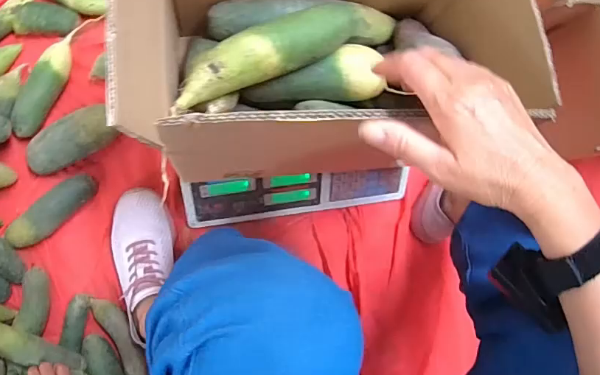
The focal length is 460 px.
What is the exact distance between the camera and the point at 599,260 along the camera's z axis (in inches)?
9.19

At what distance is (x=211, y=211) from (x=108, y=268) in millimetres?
187

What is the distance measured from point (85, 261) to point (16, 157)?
206 mm

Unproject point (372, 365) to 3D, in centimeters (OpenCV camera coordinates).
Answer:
(11.5, 27.3, 65.8)

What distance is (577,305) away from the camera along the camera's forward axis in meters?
0.242

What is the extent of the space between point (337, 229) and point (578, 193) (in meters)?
0.452

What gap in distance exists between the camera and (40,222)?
0.584 meters

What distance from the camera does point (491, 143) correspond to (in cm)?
25.5

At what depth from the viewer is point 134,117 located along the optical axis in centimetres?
30.1

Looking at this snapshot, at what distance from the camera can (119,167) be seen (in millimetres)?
644

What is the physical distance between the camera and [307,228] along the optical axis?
0.674 meters

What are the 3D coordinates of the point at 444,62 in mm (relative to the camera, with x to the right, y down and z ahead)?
(95, -82, 279)

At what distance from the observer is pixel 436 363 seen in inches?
25.11

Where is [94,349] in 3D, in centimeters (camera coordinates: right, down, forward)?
(-30.1, 23.6, 58.8)

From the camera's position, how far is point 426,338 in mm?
656
